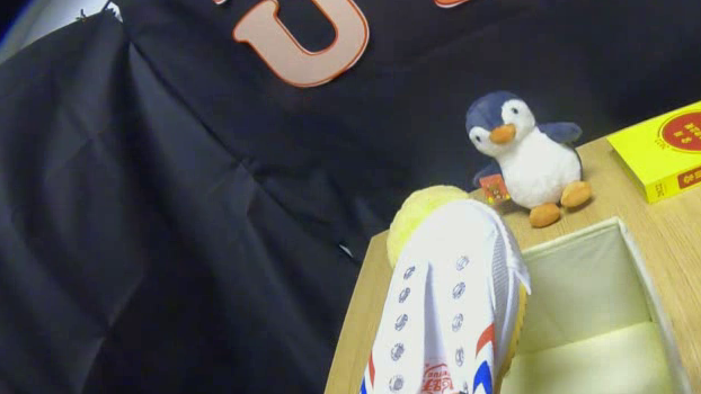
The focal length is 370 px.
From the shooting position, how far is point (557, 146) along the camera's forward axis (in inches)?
18.21

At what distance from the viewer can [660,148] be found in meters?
0.394

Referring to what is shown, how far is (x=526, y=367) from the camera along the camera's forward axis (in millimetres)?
308

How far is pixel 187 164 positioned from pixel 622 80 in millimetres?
1072

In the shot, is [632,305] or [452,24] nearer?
[632,305]

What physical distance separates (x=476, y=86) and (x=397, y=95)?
0.558 feet

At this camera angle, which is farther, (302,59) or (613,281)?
(302,59)

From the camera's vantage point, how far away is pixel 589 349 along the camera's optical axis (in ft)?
0.887

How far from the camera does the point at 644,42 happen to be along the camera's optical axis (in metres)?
0.497

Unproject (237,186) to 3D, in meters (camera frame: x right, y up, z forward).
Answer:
(-0.319, 0.042, 1.000)

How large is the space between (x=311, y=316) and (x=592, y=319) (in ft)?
2.682

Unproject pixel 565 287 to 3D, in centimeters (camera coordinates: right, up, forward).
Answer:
(17.6, -8.5, 26.0)

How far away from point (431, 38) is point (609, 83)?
37.4 cm

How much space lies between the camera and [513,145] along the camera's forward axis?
47.5 cm

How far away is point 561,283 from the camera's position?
259 mm

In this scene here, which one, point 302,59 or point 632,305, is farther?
point 302,59

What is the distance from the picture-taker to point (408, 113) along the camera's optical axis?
2.606ft
